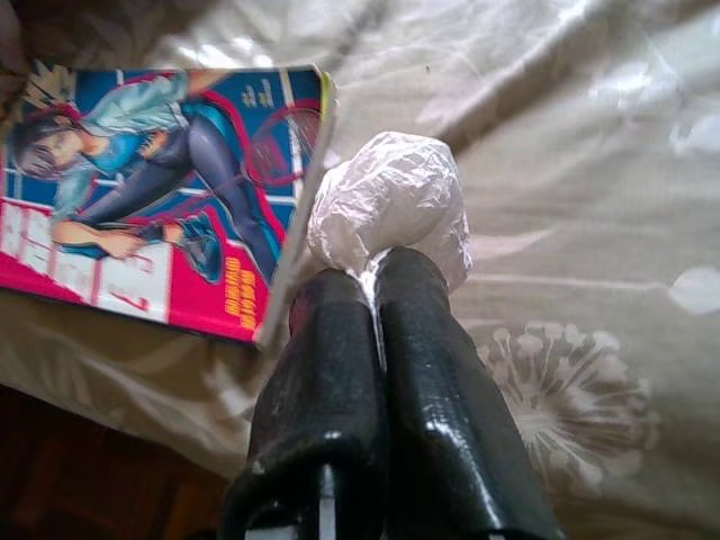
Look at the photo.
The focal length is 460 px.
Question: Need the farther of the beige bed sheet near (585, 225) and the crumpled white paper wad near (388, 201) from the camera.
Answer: the beige bed sheet

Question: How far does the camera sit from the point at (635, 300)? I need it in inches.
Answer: 7.4 inches

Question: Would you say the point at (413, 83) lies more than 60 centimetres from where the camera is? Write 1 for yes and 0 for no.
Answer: 0

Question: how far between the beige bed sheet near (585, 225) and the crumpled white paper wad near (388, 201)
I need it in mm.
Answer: 138 millimetres

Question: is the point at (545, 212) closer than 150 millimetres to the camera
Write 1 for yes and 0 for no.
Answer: 0

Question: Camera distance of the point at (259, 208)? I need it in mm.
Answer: 223 millimetres

